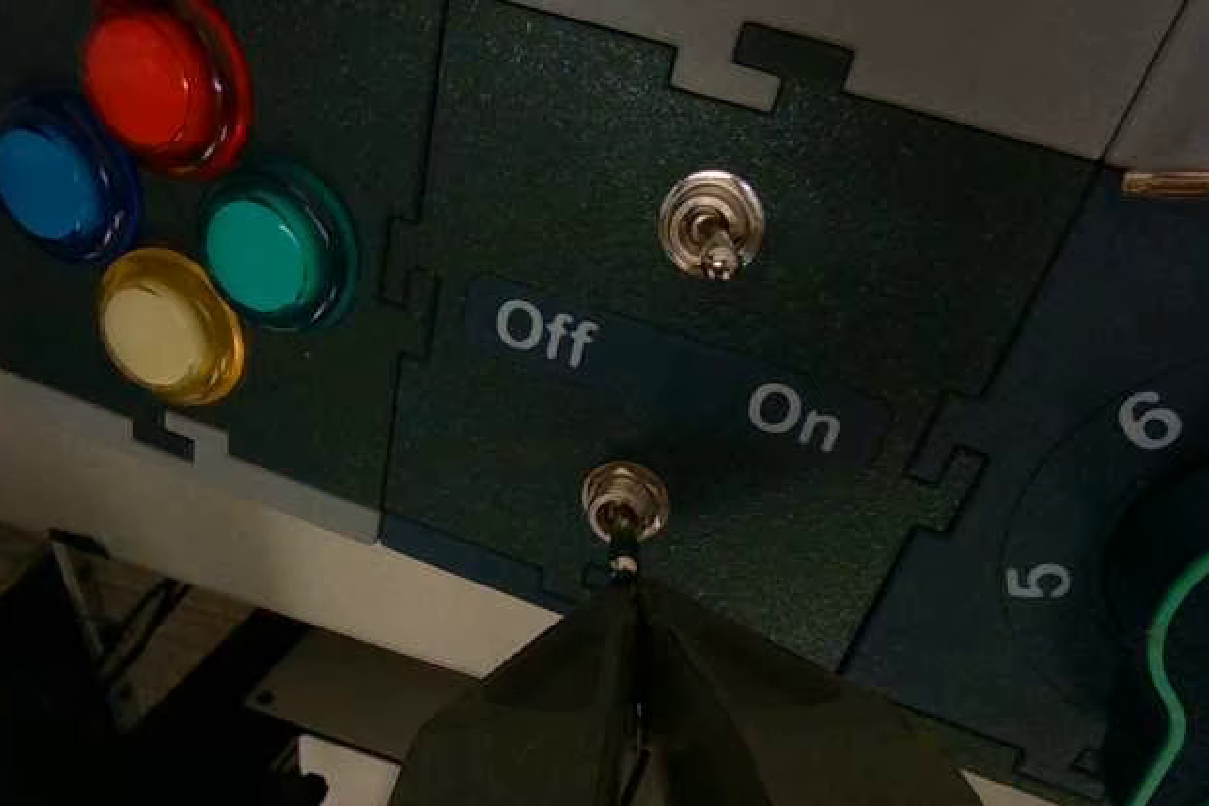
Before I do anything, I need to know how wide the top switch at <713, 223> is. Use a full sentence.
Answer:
The real-world width of the top switch at <713, 223> is close to 0.6 inches.
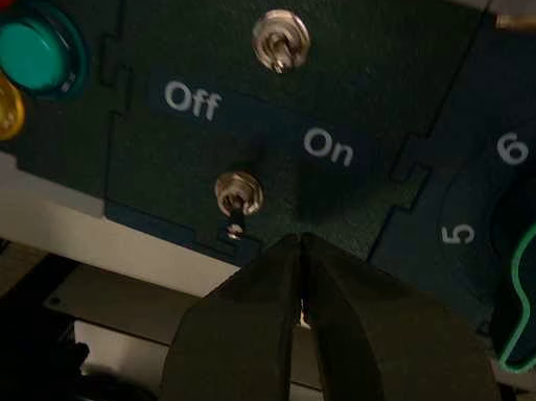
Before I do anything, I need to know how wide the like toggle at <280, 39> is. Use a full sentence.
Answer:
The real-world width of the like toggle at <280, 39> is close to 0.6 inches.
